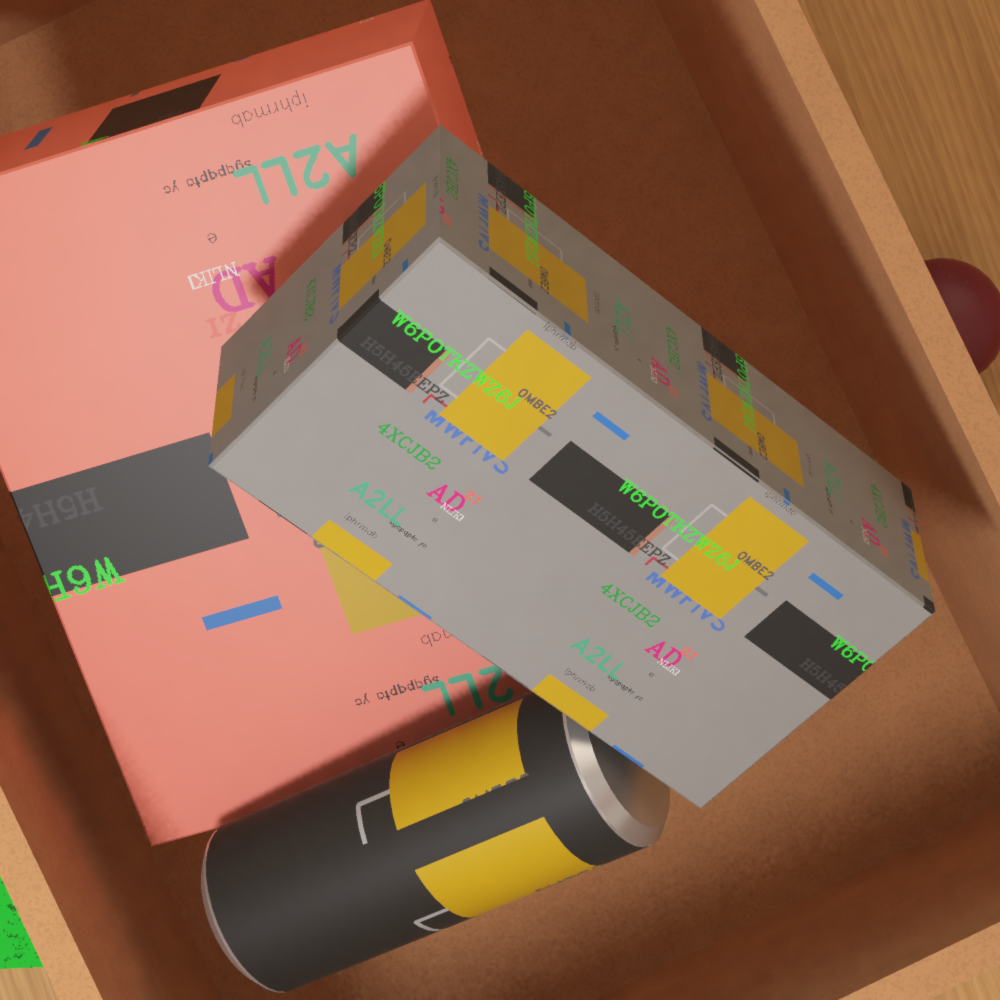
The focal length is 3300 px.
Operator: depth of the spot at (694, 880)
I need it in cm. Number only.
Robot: 111.6
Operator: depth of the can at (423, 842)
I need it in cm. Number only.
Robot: 92.8
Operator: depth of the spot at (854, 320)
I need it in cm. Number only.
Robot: 101.0
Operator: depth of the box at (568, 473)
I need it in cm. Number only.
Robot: 85.7
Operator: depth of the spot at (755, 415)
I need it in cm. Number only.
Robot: 88.7
